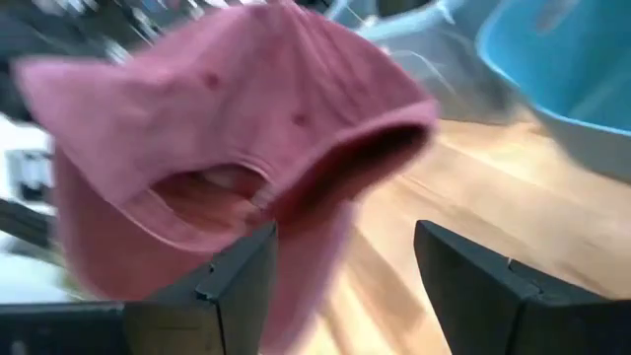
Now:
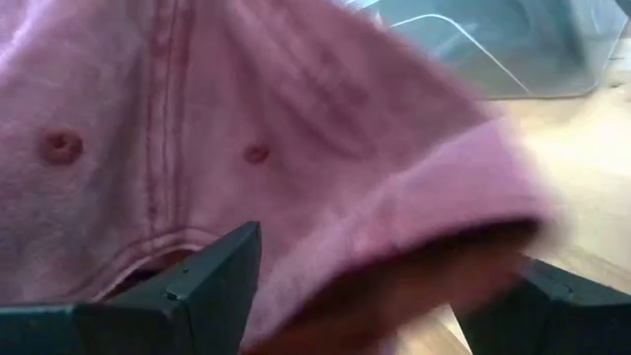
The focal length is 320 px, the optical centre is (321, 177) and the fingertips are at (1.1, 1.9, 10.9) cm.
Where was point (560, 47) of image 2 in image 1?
[490, 91]
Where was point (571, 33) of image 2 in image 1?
[495, 82]
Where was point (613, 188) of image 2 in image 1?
[506, 182]
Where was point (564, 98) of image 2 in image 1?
[493, 125]
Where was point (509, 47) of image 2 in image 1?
[461, 84]
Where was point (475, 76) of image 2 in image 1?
[440, 100]
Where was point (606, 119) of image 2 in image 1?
[514, 142]
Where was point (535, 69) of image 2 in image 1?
[476, 102]
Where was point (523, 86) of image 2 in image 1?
[469, 112]
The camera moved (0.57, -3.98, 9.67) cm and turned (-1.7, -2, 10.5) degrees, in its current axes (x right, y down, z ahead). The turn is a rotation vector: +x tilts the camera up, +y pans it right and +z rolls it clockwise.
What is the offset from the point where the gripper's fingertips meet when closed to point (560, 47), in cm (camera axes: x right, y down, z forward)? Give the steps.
Match in image 1: (490, 91)
Lens distortion: small
Corrected for the turn = (490, 91) rotated by (1.7, 2, -10.5) degrees = (486, 48)
Shift in x = 486 - 560 = -74 px
Pixels from centre = 486 - 321 = 165 px
Depth = (focal length × move right - pixels from centre × move ahead) / shift = (320 × 0.57 - 165 × 9.67) / (-74) = (182.4 - 1595.55) / (-74) = -1413.15 / (-74) = 19.1 cm
Right of the camera ≈ 14.4 cm
Down from the camera ≈ -7.9 cm
From the fingertips = (right, down, depth) - fingertips = (14.4, -7.9, 19.1) - (1.1, 1.9, 10.9) = (13.3, -9.8, 8.2) cm
Would closing now pinch that exact spot? no
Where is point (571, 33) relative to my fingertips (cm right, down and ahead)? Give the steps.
Match in image 1: (495, 82)
Lens distortion: small
Corrected for the turn = (495, 82) rotated by (1.7, 2, -10.5) degrees = (490, 37)
Shift in x = 490 - 571 = -81 px
Pixels from centre = 490 - 321 = 169 px
Depth = (focal length × move right - pixels from centre × move ahead) / shift = (320 × 0.57 - 169 × 9.67) / (-81) = (182.4 - 1634.23) / (-81) = -1451.83 / (-81) = 17.9 cm
Right of the camera ≈ 14.2 cm
Down from the camera ≈ -8.2 cm
From the fingertips = (right, down, depth) - fingertips = (14.2, -8.2, 17.9) - (1.1, 1.9, 10.9) = (13.1, -10.1, 7.0) cm
Would closing now pinch that exact spot? no
